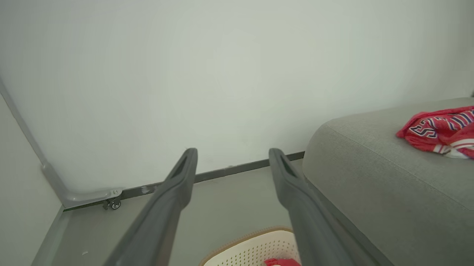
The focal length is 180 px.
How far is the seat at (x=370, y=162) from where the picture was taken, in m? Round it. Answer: 0.47 meters
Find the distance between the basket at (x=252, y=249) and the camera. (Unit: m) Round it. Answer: 0.48 meters
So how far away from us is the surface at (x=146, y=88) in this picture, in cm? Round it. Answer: 62 centimeters
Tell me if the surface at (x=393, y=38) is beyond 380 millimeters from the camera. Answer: yes
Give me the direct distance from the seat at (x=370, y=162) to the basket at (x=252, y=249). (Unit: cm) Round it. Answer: 40 centimeters
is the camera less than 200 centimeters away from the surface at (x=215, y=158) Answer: yes
